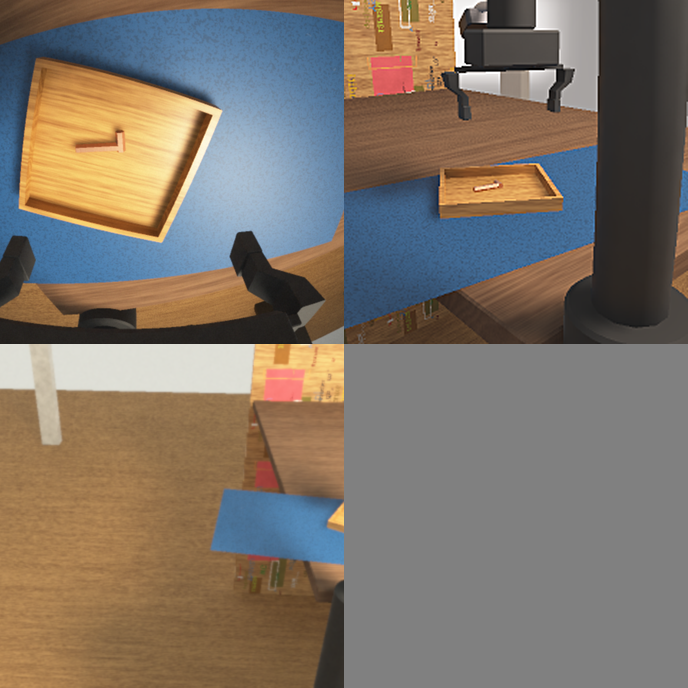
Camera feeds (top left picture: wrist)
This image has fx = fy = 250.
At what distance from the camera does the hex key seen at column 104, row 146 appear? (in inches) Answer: 7.6 inches.
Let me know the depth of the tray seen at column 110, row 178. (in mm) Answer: 214 millimeters.
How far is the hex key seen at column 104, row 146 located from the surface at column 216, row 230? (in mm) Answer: 149 millimeters.
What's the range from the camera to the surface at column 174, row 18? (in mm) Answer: 163 millimeters.
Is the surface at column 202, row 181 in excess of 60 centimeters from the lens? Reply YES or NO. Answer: NO.
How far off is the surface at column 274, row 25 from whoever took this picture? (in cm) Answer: 17.4 centimeters.
